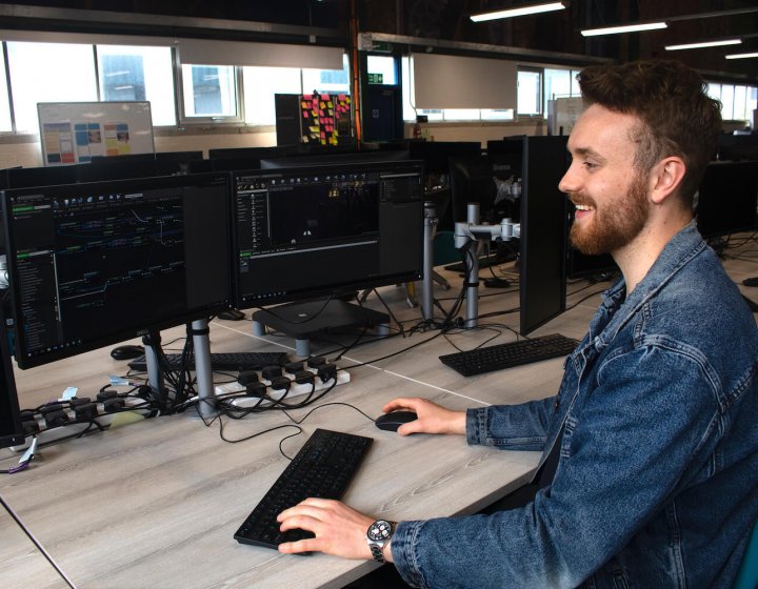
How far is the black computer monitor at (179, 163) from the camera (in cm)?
342.2
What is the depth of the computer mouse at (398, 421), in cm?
158.1
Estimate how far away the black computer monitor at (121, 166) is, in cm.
277.5
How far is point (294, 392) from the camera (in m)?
1.803
